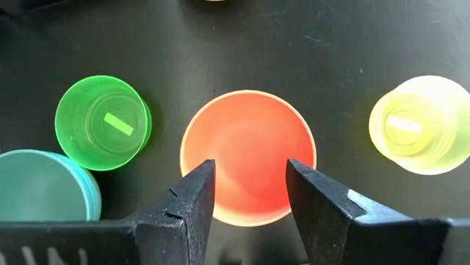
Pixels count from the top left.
Imagine someone sliding the teal bowl at pixel (49, 190) over to the red bowl at pixel (247, 132). Right or left, in the image?
right
Assuming the fingertips can cover 210 mm in a straight line, is the small round green plastic bowl at pixel (103, 118) too far for them to reach? True or false?
true
Up or down in the image: which way must the red bowl at pixel (247, 132) move to reach the teal bowl at pixel (49, 190)?
down
